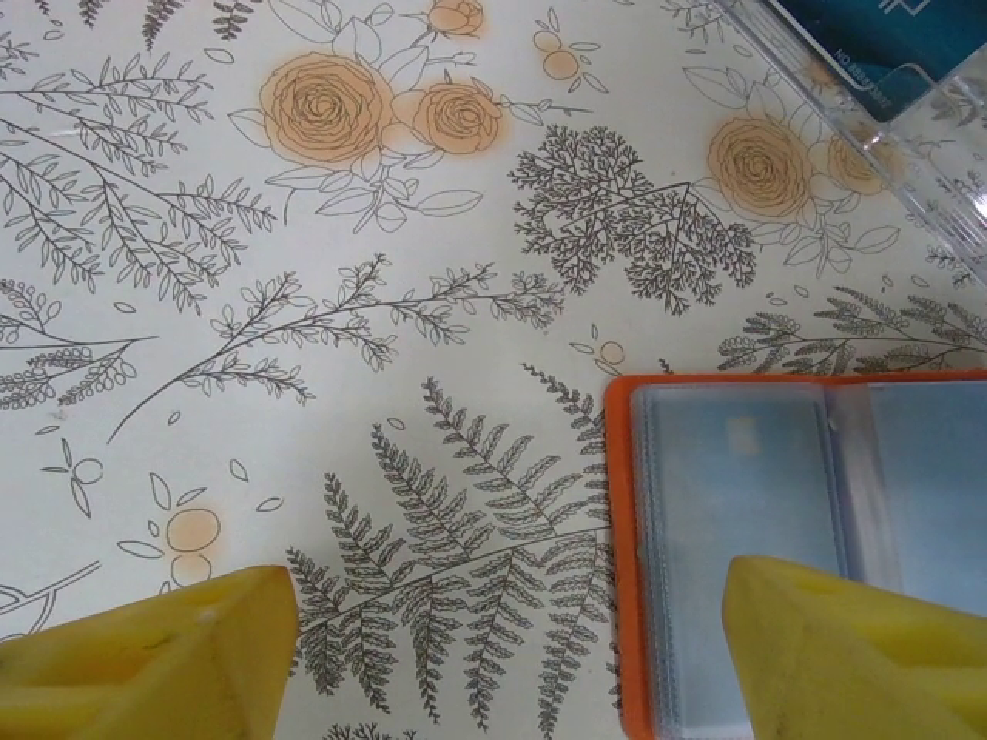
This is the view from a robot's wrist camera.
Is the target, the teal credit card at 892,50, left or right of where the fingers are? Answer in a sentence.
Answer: To line up with the teal credit card at 892,50, the gripper must shift right.
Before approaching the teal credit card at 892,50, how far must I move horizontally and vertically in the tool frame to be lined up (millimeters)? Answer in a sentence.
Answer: Aligning the claw with the teal credit card at 892,50 in the gripper's frame takes 134 mm to the right and 82 mm up.
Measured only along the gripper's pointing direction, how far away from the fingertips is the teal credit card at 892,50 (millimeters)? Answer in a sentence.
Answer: The gripper's remaining advance to be level with the teal credit card at 892,50 is 165 mm.
